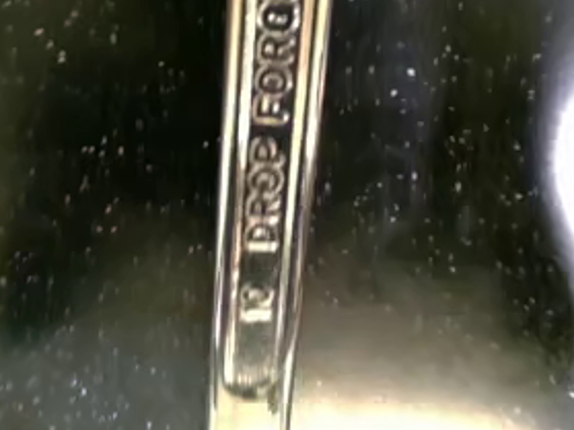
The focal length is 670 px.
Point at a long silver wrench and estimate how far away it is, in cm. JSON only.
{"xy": [245, 342], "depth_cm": 10.0}
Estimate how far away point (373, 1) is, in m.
0.09
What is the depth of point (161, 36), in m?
0.09
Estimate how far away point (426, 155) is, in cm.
9.3
